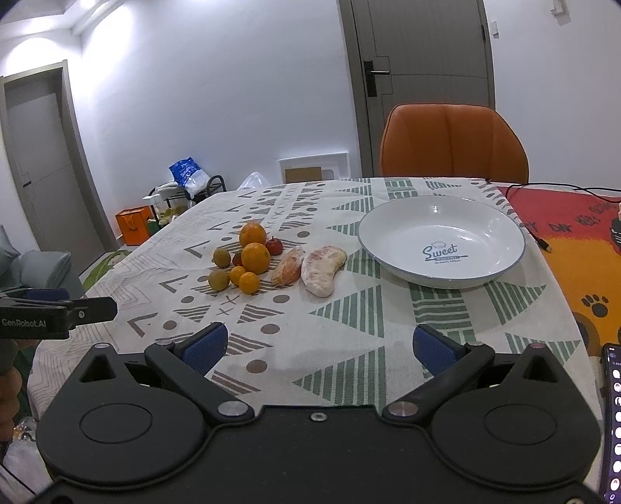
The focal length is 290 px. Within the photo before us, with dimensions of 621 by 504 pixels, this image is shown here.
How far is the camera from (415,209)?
40.5cm

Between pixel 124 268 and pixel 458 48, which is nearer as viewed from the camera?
pixel 124 268

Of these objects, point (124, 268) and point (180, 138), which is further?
point (180, 138)

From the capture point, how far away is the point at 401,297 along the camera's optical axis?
0.293 m

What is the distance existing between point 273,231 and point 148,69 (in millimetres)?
2263

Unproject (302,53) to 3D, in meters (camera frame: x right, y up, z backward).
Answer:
(-0.101, 1.263, -1.482)

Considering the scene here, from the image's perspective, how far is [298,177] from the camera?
1.880 m

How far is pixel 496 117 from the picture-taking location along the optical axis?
0.716m

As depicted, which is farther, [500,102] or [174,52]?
[174,52]

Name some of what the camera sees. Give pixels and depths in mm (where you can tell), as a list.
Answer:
- white bowl (501, 233): 319 mm
- red-orange mat (575, 225)
- orange chair (454, 142): 787 mm

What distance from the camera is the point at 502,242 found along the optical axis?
0.309 m

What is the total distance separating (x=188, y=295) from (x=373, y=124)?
1643 mm

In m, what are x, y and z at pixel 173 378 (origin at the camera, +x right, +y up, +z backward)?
(-0.039, -0.033, -0.065)

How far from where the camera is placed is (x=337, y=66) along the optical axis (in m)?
1.492

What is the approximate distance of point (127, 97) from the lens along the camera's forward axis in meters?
1.781

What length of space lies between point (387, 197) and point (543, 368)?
1.553ft

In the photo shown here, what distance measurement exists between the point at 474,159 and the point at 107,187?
302.9 cm

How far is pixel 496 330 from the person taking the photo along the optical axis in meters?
0.228
